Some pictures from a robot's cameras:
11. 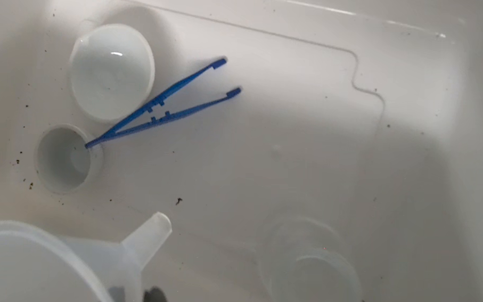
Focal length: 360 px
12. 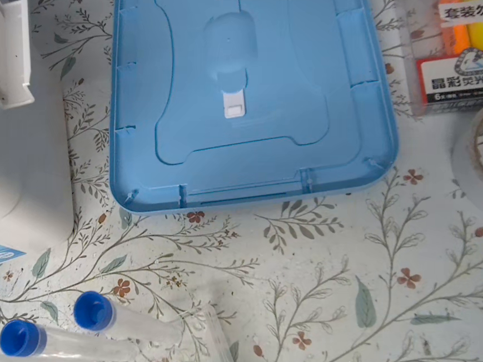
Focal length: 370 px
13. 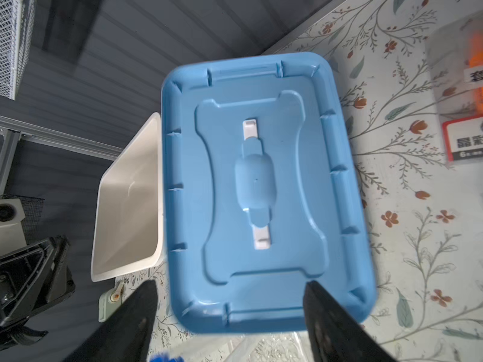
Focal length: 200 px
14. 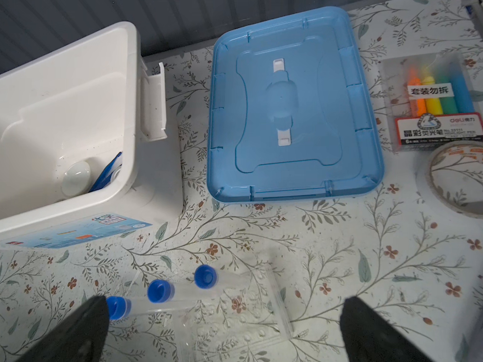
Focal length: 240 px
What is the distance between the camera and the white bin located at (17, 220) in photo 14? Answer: The depth of the white bin located at (17, 220) in photo 14 is 0.222 m.
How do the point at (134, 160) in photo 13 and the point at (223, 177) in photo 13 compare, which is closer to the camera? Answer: Looking at the point at (134, 160) in photo 13 and the point at (223, 177) in photo 13, the camera sits closer to the point at (223, 177) in photo 13.
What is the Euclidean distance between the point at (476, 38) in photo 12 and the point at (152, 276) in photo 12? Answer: Measured in 3D, the distance from the point at (476, 38) in photo 12 to the point at (152, 276) in photo 12 is 0.316 m.
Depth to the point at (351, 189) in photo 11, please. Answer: In camera coordinates, the point at (351, 189) in photo 11 has a depth of 0.250 m.
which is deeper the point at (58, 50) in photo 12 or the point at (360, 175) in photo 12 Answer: Out of the point at (58, 50) in photo 12 and the point at (360, 175) in photo 12, the one further from the camera is the point at (58, 50) in photo 12.
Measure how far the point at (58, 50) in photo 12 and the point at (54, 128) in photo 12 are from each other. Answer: The point at (58, 50) in photo 12 and the point at (54, 128) in photo 12 are 0.143 m apart.
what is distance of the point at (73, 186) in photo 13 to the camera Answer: The distance between the camera and the point at (73, 186) in photo 13 comes out to 0.763 m.
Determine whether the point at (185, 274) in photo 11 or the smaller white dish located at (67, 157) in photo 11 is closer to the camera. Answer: Measured from the camera, the closer of the point at (185, 274) in photo 11 and the smaller white dish located at (67, 157) in photo 11 is the smaller white dish located at (67, 157) in photo 11.
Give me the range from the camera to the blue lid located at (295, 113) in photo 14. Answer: From the lens, the blue lid located at (295, 113) in photo 14 is about 0.388 m away.
